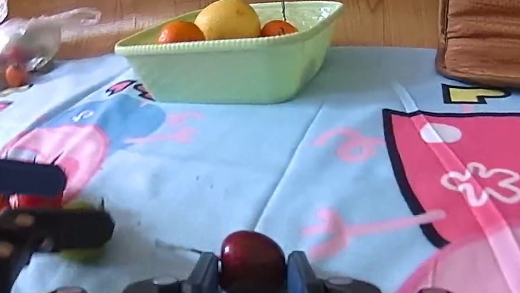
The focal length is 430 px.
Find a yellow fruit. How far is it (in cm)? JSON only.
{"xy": [226, 19], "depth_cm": 38.7}
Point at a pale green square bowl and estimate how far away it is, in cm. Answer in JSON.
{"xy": [262, 69], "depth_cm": 30.3}
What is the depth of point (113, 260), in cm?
19.6
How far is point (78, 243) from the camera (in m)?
0.170
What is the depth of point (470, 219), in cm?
17.8
